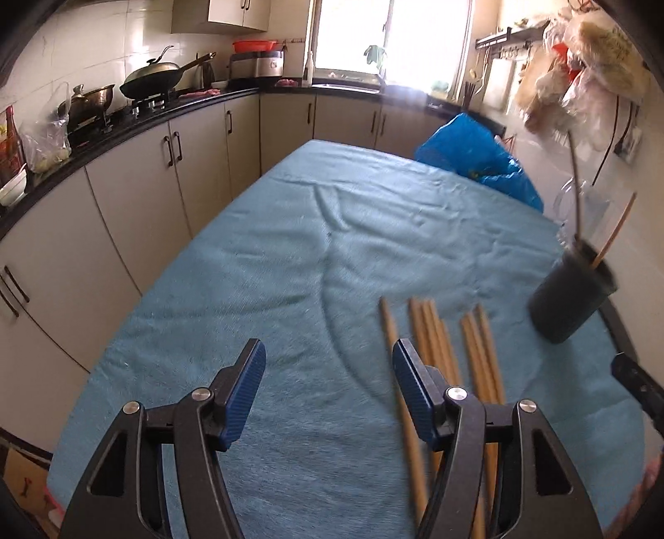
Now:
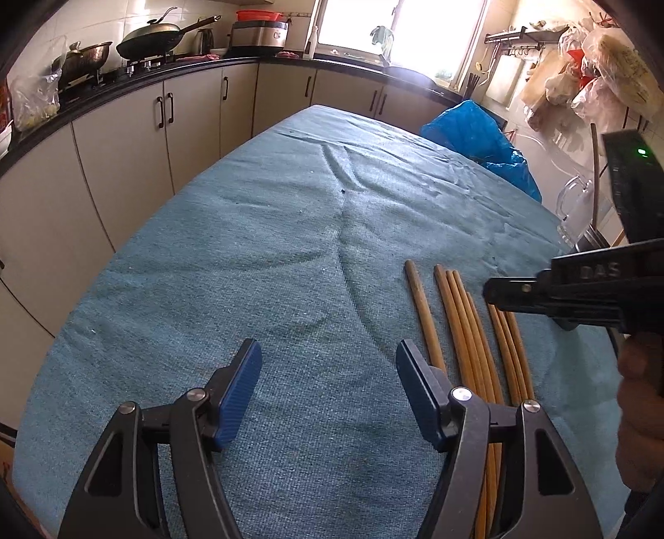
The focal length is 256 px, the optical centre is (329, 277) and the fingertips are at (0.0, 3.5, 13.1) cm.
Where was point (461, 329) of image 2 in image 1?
[431, 355]
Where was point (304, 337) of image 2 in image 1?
[288, 366]
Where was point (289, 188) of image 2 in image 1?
[280, 236]
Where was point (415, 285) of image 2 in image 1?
[388, 319]
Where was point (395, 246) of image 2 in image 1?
[373, 282]
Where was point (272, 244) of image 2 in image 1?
[265, 290]
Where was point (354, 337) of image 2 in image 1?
[329, 366]
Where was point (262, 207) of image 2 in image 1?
[256, 257]
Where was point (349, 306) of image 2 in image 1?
[325, 340]
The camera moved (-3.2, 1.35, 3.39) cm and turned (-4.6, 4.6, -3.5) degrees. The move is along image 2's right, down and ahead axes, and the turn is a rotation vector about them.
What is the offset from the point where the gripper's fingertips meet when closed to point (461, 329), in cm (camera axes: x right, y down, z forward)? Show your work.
Same point in image 1: (431, 355)
Lens distortion: too large to triangulate
Depth by eye ≈ 15.6 cm
Right of the camera ≈ 9.1 cm
Down from the camera ≈ 3.6 cm
Offset = (right, down, depth) - fingertips = (9.1, 3.6, 15.6) - (0.0, 3.5, 13.1) = (9.1, 0.1, 2.5) cm
If I closed now, would that point be between the fingertips? no
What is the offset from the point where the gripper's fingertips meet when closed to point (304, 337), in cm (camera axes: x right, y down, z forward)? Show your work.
Same point in image 1: (288, 366)
Lens distortion: small
With the camera's turn undone = (288, 366) rotated by (4.6, -4.6, 3.5) degrees = (263, 342)
Parallax in x = 263 - 304 = -41 px
Pixels from centre = 263 - 329 = -66 px
Depth = (focal length × move right - pixels from centre × move ahead) / parallax = (256 × (-3.2) - (-66) × 3.39) / (-41) = (-819.2 - (-223.74)) / (-41) = -595.46 / (-41) = 14.5 cm
Right of the camera = (x - centre x) × depth / focal length = (304 - 329) × 14.5 / 256 = -1.4 cm
Down from the camera = (y - centre y) × depth / focal length = (337 - 277) × 14.5 / 256 = 3.4 cm
Offset = (right, down, depth) - fingertips = (-1.4, 3.4, 14.5) - (0.0, 3.5, 13.1) = (-1.4, -0.1, 1.4) cm
If I closed now, would that point be between the fingertips? maybe
